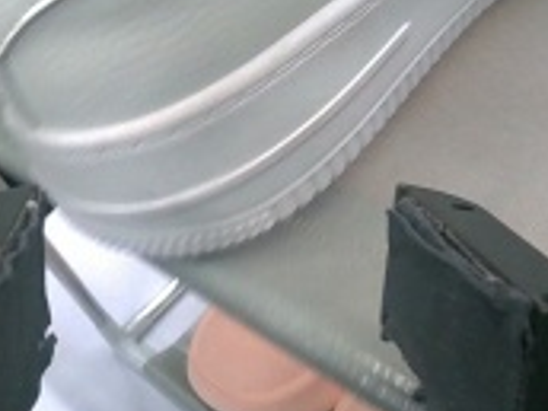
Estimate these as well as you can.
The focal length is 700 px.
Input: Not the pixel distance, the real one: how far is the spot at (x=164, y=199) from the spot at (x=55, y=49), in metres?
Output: 0.039 metres
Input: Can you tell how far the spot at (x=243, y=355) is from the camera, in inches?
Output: 13.3 inches
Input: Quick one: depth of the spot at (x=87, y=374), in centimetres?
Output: 40.6 centimetres
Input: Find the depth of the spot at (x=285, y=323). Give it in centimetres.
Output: 14.0 centimetres
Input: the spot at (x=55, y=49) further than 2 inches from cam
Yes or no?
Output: yes
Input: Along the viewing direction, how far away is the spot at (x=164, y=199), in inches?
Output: 5.8 inches
